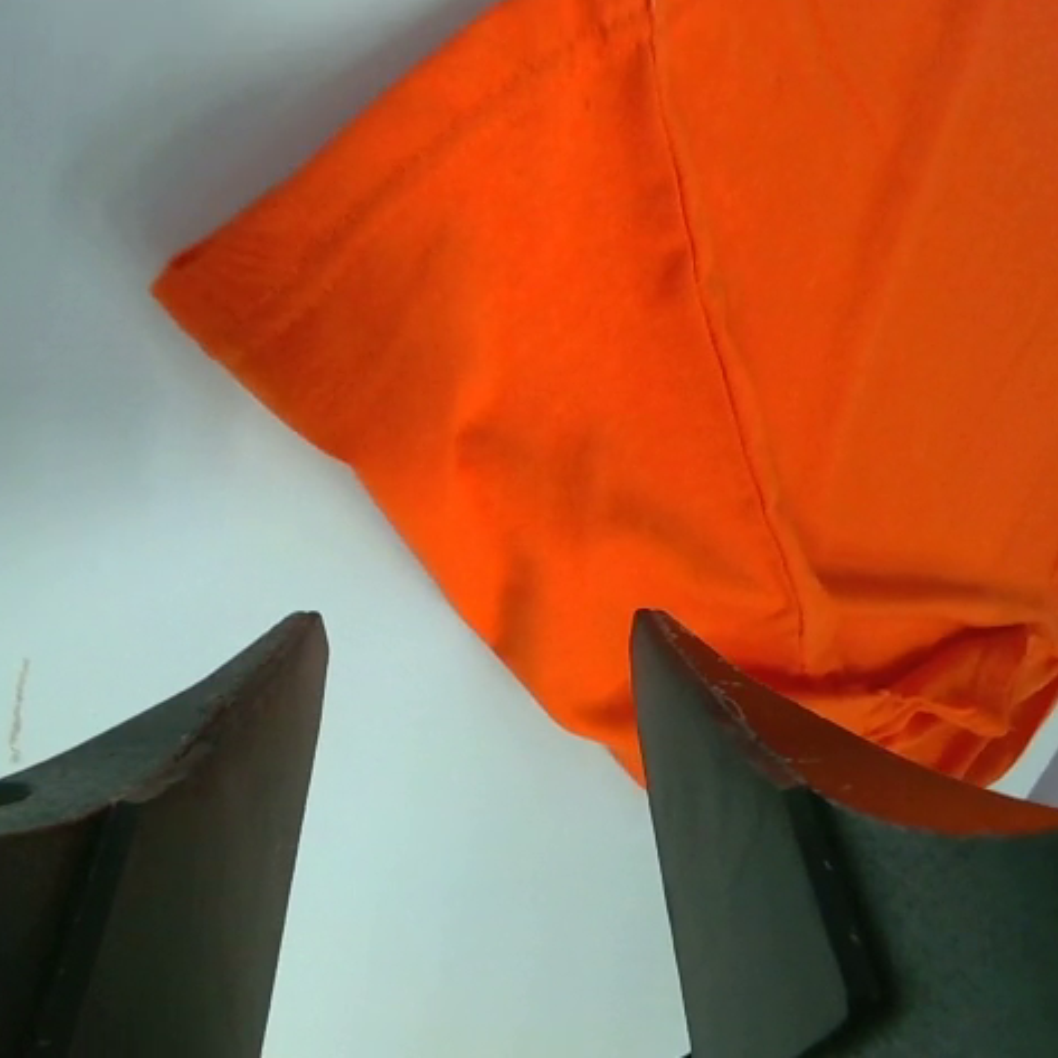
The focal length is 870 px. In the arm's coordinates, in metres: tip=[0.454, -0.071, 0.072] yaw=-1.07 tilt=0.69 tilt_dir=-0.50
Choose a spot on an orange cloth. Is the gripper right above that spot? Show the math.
Orange cloth: pixel (696, 303)
Going straight down, the gripper lands at: (316, 492)
Offset right in the picture ≈ 0.103 m
Offset up in the picture ≈ 0.027 m
Picture right, in the arm's axes = (cos(yaw), sin(yaw)) = (cos(-1.07), sin(-1.07)) = (0.480, -0.877)
Picture up, in the arm's axes = (-sin(yaw), cos(yaw)) = (0.877, 0.480)
Move = offset right × picture right + offset up × picture up = 0.103 × (0.480, -0.877) + 0.027 × (0.877, 0.480) = (0.073, -0.077) m
Target = tip + move = (0.454, -0.071) + (0.073, -0.077) = (0.527, -0.148) m
Length of the move = √(0.073² + (-0.077)²) = 0.106 m
Lined up (within 0.02 m)? 0.106 ≥ 0.02, so no
